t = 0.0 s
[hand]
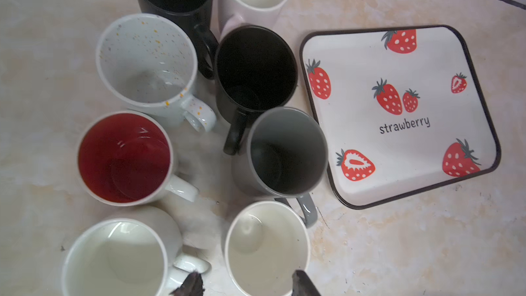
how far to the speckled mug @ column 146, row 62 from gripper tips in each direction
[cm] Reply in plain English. 11.7 centimetres left, 6.9 centimetres up and 23.2 centimetres forward to reach the speckled mug @ column 146, row 62.
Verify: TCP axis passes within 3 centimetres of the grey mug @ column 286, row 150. no
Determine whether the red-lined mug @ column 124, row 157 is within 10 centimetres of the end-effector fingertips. no
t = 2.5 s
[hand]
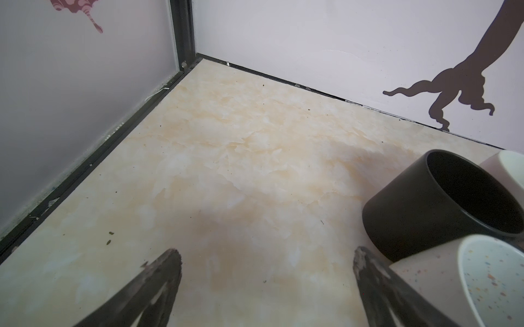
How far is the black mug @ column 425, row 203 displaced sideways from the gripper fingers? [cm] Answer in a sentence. It's 13.7 centimetres right.
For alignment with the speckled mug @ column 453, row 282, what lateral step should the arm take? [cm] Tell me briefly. 11.1 centimetres right, roughly.
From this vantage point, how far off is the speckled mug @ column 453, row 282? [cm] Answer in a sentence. It's roughly 10.7 centimetres from the lens.
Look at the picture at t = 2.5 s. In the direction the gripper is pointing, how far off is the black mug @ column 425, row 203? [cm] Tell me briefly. About 5.9 centimetres along the axis.
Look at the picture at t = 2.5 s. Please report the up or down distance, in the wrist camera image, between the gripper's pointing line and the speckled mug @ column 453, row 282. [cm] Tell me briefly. Estimate: 2.3 centimetres down.
